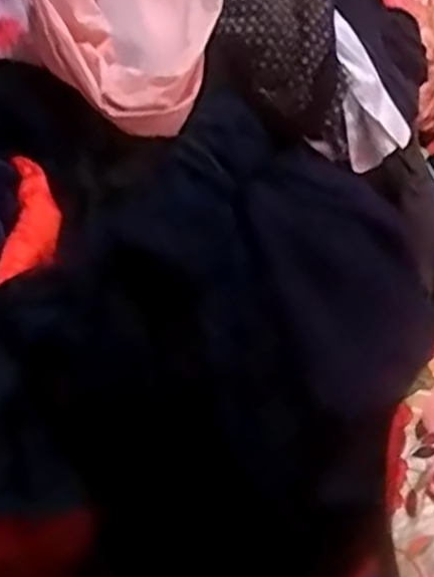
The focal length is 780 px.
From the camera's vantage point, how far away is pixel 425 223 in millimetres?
988

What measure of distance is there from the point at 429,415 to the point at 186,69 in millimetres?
433

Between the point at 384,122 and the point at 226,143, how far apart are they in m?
0.21

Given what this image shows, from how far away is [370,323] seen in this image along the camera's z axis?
895 mm

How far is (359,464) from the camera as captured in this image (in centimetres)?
91.3

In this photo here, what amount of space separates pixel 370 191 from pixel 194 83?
0.884ft

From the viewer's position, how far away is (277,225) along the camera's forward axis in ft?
2.74

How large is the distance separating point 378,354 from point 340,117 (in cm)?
27.6

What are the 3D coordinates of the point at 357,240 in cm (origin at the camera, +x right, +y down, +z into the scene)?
(15.9, -5.4, 87.0)

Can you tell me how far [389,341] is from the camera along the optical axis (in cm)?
90.2

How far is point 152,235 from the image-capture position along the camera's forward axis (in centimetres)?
79.4

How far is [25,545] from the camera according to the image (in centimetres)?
94.6

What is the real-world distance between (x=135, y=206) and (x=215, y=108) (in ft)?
0.42

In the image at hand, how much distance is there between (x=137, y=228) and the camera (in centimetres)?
79.5

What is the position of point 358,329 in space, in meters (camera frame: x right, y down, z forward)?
(0.165, 0.048, 0.894)

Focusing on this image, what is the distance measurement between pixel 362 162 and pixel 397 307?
180mm

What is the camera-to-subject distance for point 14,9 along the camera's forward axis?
0.83 m

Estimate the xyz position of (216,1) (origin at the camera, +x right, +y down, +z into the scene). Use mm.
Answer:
(2, -289, 807)
